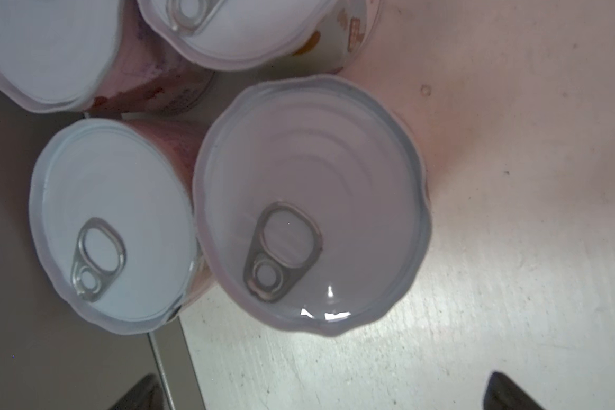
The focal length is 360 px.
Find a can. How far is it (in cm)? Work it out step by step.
Pixel: (311, 203)
Endpoints: (296, 78), (327, 335)
Size in the image = sqrt((327 - 296)^2 + (335 - 78)^2) = 259 px
Real size ≈ 7.4 cm
Distance = focal length * real size / size in the image = 360 * 7.4 / 259 = 10.3 cm
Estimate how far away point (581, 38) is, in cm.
13.2
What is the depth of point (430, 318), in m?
0.164
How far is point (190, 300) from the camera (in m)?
0.132
